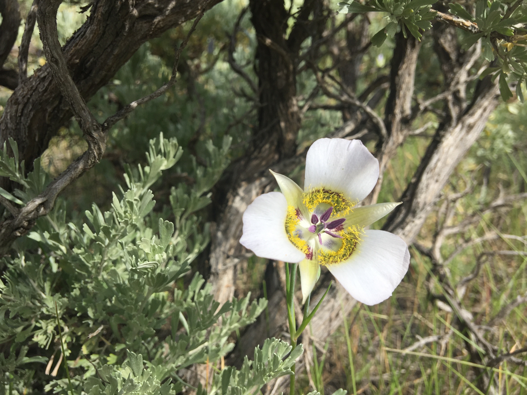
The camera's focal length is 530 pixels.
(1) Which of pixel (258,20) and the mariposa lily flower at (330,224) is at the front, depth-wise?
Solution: The mariposa lily flower at (330,224)
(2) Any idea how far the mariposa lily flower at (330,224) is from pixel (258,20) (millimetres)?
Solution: 140 millimetres
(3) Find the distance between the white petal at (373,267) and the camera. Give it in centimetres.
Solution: 20.8 centimetres
